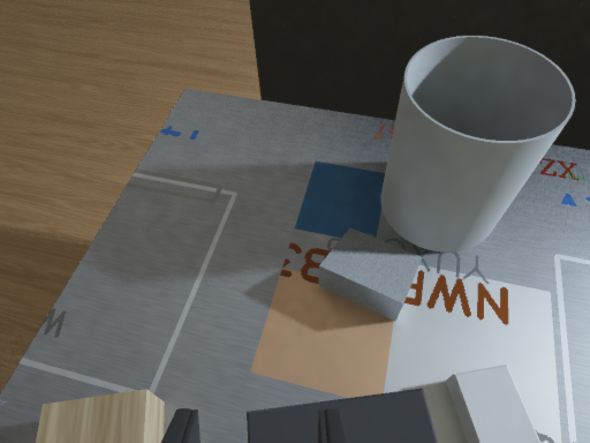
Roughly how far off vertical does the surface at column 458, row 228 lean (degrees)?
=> 1°.
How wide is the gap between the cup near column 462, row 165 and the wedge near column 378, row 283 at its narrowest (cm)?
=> 0.7 cm.
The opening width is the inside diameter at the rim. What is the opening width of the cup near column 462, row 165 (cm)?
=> 8.7 cm.
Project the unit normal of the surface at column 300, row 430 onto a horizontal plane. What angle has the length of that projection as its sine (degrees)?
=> 0°.
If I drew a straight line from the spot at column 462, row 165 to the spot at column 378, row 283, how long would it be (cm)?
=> 8.6 cm.
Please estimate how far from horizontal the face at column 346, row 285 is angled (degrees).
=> 89°.
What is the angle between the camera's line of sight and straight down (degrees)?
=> 34°.
